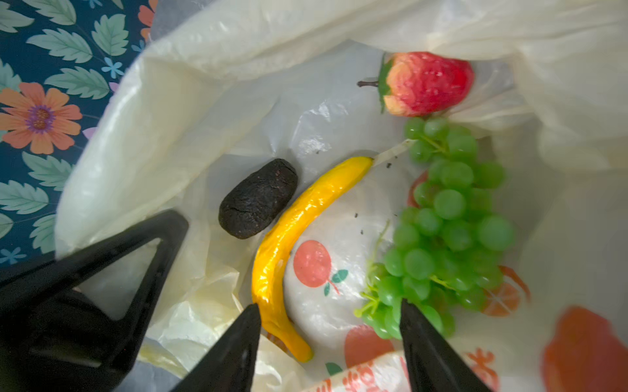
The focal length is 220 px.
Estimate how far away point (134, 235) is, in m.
0.112
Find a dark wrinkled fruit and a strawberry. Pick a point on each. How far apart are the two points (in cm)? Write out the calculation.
Dark wrinkled fruit: at (258, 198), depth: about 21.5 cm
Strawberry: at (427, 83), depth: about 16.6 cm
Gap in the image plane: about 16.4 cm
Depth gap = 21.5 - 16.6 = 4.9 cm
Distance = sqrt(gap in the image plane^2 + depth gap^2) = sqrt(16.4^2 + 4.9^2) = 17.1 cm
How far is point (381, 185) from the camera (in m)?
0.209
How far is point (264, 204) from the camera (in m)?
0.217
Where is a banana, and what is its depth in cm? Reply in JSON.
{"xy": [288, 244], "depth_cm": 22.3}
